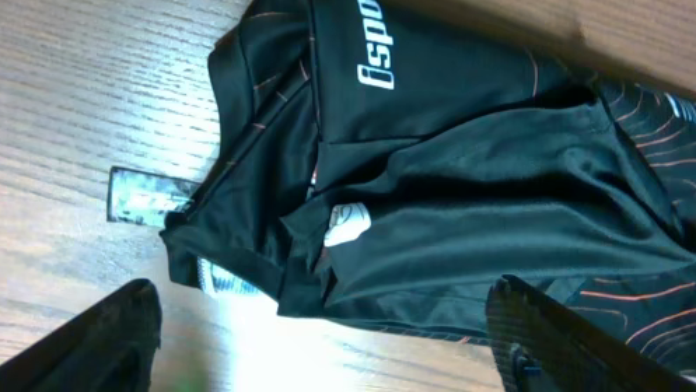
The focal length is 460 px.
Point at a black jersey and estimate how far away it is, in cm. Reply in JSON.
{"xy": [440, 163], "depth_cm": 20.7}
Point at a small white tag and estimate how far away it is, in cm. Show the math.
Location: (350, 216)
Opposite edges: (328, 227), (370, 216)
Span in pixels = √((370 - 328)² + (227 - 216)²) = 43 px
Physical span ≈ 1.9 cm
Depth = focal length × physical span / span in pixels = 460 × 1.9 / 43 = 20.3 cm
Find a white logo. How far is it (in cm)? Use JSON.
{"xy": [374, 76], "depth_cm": 17.6}
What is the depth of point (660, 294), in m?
0.27
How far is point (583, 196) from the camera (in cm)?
22.1
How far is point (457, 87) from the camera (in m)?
0.18
